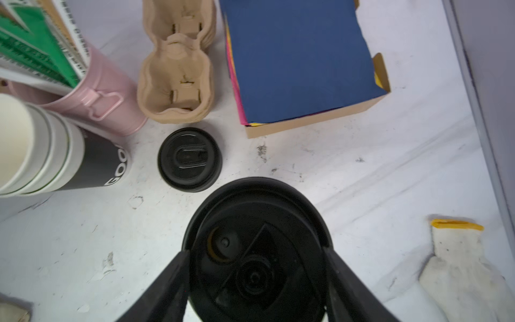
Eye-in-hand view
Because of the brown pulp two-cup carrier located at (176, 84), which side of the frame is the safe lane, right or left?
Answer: Right.
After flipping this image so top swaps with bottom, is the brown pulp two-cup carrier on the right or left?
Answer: Left.
